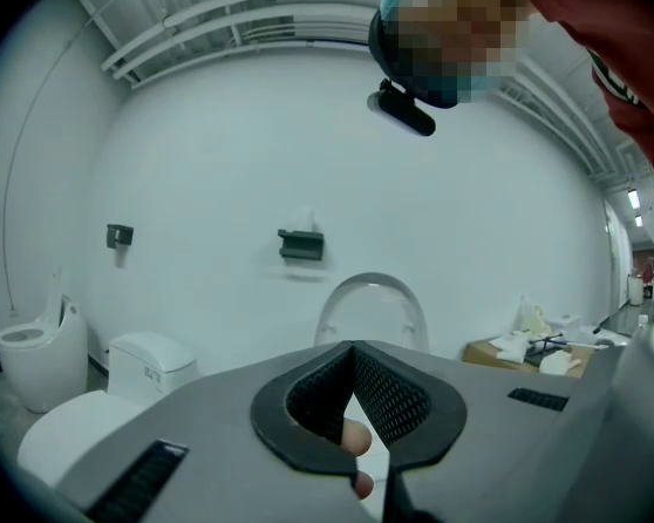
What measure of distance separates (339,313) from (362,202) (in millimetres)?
473

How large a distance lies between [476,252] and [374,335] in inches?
26.64

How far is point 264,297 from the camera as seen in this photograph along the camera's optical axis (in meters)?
0.70

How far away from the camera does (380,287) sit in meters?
0.53

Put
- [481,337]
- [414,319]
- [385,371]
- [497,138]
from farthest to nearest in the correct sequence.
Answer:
[497,138] → [481,337] → [414,319] → [385,371]

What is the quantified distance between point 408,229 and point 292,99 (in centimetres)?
94.4

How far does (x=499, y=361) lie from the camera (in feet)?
1.47

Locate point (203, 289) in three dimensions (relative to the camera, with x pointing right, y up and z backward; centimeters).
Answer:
(-53.8, -12.2, -70.1)

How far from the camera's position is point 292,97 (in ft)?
2.51

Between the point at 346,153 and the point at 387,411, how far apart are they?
2.895 feet

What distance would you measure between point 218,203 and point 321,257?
1.743ft

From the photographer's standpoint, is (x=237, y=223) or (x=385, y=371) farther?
(x=237, y=223)

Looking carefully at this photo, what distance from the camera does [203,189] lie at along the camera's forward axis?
2.404 ft

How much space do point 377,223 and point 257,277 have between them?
54.4cm

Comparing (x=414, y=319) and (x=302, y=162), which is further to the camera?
(x=302, y=162)

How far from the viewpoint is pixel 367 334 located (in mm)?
493

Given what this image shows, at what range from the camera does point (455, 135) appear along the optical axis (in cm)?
73.8

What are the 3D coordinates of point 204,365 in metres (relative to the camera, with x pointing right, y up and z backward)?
(-0.564, -0.470, -0.676)

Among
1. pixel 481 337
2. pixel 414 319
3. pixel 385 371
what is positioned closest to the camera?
pixel 385 371

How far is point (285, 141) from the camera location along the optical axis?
0.74 meters

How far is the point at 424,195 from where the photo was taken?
715mm

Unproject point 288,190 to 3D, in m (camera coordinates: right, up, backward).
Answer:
(-0.167, 0.302, -0.725)
